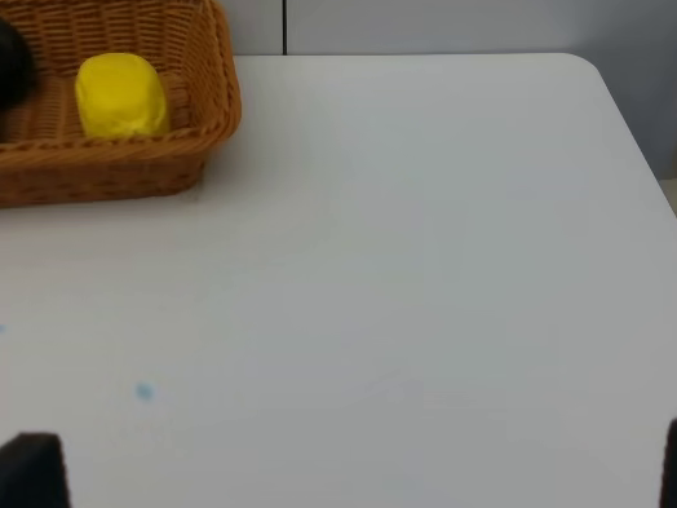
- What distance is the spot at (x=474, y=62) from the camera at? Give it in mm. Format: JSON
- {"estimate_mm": 694}
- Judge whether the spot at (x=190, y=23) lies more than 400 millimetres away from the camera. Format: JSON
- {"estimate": true}
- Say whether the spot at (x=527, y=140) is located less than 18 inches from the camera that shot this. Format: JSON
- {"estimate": false}
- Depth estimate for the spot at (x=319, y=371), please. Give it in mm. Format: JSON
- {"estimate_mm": 454}
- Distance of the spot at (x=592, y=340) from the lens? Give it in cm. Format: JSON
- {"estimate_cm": 48}
